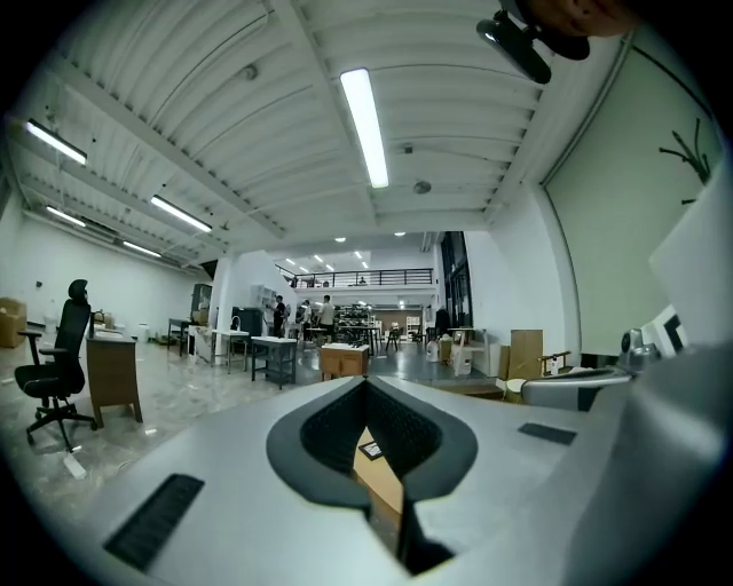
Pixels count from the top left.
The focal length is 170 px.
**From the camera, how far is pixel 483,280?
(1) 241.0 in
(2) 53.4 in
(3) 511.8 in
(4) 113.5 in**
(4) 113.5 in

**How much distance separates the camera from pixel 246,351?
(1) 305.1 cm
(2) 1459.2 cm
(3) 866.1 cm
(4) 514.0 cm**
(1) 305.1 cm

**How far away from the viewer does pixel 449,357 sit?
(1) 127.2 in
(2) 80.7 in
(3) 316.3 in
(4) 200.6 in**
(1) 127.2 in

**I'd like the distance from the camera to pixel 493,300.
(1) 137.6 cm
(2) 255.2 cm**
(2) 255.2 cm

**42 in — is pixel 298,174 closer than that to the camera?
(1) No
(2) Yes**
(1) No

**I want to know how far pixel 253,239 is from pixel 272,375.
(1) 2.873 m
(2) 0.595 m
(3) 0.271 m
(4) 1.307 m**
(1) 2.873 m

